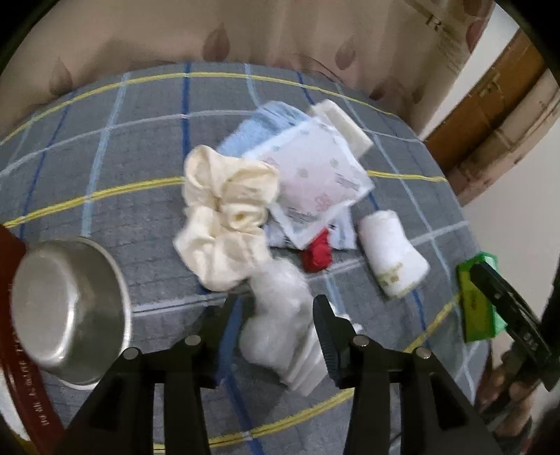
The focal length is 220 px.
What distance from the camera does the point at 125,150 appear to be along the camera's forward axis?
171 millimetres

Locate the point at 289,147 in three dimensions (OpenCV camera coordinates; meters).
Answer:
(0.010, -0.072, 0.154)

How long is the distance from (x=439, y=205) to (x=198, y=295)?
411mm

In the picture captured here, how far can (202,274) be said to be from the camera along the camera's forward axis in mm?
139

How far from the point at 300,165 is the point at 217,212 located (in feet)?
0.232

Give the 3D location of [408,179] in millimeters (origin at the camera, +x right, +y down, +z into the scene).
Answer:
(226, -106, 305)

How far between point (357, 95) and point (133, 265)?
21.28 inches

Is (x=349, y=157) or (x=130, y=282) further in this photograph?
(x=349, y=157)

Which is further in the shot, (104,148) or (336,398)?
(104,148)

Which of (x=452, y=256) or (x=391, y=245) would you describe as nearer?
(x=391, y=245)

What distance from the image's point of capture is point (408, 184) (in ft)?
0.971

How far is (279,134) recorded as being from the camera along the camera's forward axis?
154mm

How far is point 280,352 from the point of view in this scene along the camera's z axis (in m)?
0.117

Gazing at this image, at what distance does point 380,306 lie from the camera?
0.183 metres

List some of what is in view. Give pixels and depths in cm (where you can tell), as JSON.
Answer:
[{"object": "blue towel", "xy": [259, 130], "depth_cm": 16.8}, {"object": "plaid bedspread", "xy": [147, 196], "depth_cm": 16.1}, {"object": "red box", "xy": [24, 385]}, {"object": "flowered pad packet", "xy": [315, 182], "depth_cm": 15.8}, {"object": "white sponge block", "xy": [345, 126], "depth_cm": 17.4}, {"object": "cream cloth", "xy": [224, 224], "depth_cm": 13.6}]

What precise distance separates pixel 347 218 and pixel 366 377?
0.482 ft

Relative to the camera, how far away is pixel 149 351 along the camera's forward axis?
0.116 metres

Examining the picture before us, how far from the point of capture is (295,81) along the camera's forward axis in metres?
0.316
